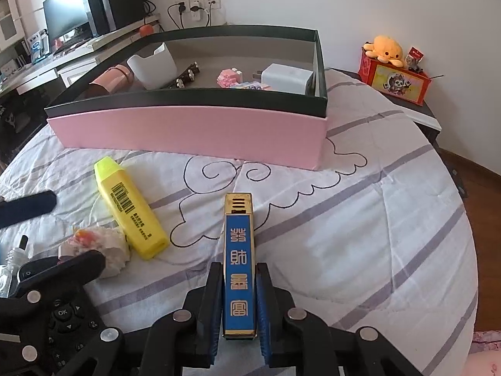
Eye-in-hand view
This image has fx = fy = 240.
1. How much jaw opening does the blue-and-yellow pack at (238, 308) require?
That'd be about 1.4 centimeters.
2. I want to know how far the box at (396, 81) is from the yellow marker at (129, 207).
About 116.7 centimeters apart.
